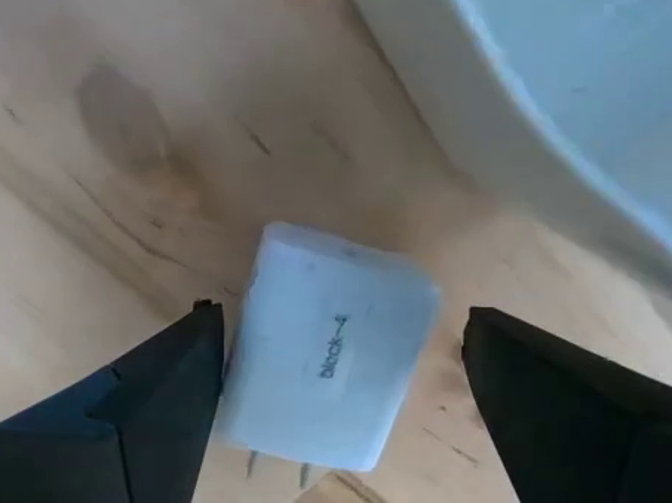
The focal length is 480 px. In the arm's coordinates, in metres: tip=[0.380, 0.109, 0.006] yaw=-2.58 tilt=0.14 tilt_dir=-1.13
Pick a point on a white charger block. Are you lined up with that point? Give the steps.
White charger block: pixel (327, 346)
Where the gripper would land: (350, 321)
Error right in the picture: about -0.006 m
Error up in the picture: about -0.001 m
Picture right, in the arm's axes = (cos(yaw), sin(yaw)) = (cos(-2.58), sin(-2.58)) = (-0.846, -0.533)
Picture up, in the arm's axes = (-sin(yaw), cos(yaw)) = (0.533, -0.846)
Move = error right * picture right + error up * picture up = -0.006 * (-0.846, -0.533) + (-0.001) * (0.533, -0.846) = (0.005, 0.004) m
Goal = tip + move = (0.380, 0.109) + (0.005, 0.004) = (0.385, 0.113) m
Length of the move = sqrt(0.005^2 + 0.004^2) = 0.006 m
Lined up (within 0.02 m)? 0.006 < 0.02, so yes
